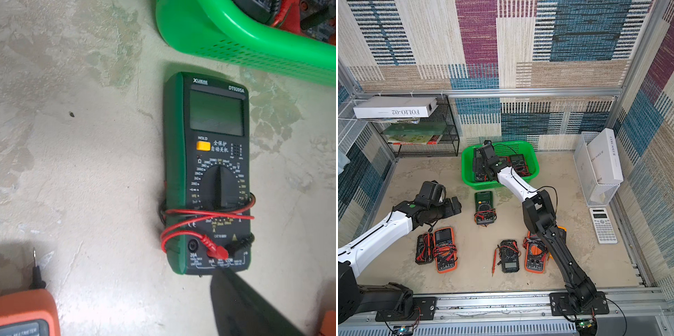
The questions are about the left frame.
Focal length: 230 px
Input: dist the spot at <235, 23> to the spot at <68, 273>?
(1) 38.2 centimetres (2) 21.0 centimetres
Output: 2
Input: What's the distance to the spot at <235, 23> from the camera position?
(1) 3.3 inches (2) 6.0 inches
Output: 2
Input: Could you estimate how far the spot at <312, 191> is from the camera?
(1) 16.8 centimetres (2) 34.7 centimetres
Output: 2
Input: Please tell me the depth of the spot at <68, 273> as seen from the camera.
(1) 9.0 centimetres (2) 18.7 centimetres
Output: 2
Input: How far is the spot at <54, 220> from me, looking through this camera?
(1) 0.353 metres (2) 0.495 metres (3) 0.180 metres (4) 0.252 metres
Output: 3
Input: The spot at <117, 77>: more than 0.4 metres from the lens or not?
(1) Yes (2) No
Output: 2
